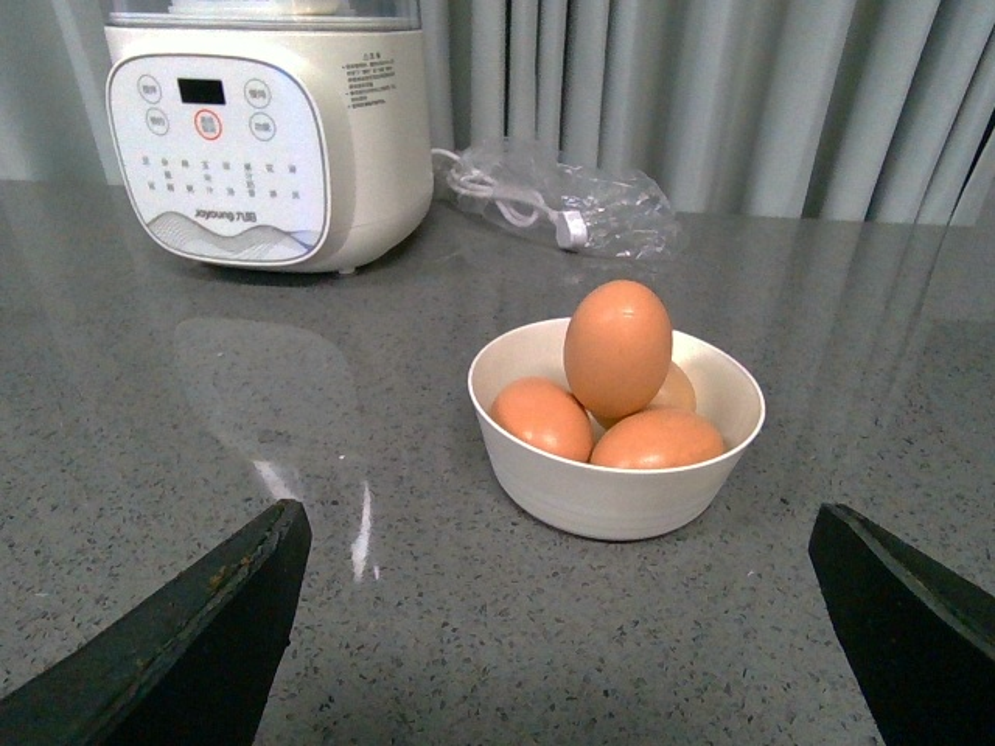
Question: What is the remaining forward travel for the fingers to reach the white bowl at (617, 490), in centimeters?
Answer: ~9 centimeters

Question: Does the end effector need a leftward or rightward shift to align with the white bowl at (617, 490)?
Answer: right

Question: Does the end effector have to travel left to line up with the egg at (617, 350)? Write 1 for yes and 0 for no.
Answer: 0

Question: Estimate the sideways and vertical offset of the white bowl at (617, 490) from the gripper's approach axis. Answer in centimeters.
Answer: right by 3 centimeters; down by 7 centimeters

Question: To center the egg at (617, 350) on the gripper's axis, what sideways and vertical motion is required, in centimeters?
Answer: right by 4 centimeters; down by 4 centimeters

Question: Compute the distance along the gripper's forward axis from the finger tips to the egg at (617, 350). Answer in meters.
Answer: ~0.13 meters

